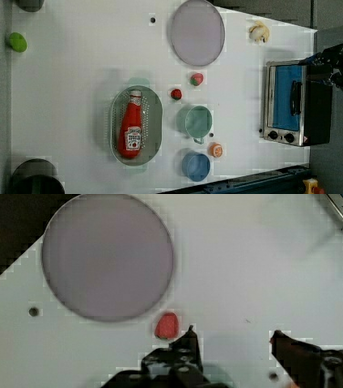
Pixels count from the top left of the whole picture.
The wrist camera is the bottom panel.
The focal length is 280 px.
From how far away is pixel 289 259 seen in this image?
0.53 meters

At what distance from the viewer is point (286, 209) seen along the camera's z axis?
53.5 centimetres

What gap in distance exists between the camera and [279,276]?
531 mm

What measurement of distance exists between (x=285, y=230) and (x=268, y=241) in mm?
38

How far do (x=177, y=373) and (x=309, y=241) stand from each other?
1.691 feet

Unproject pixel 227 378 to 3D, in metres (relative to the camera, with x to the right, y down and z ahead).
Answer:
(0.105, 0.165, 0.526)

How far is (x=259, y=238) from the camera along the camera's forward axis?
1.755 feet

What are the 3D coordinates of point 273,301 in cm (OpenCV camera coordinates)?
(19.4, 1.9, 52.9)

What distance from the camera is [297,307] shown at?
0.53m

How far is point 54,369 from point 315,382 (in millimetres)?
508

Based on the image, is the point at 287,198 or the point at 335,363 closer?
the point at 335,363

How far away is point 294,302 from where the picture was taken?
52.8 cm

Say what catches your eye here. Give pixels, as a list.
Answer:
- plate (108, 253)

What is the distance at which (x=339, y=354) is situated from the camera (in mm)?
125

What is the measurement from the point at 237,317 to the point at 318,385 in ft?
1.34

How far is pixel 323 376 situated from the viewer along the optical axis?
0.396ft
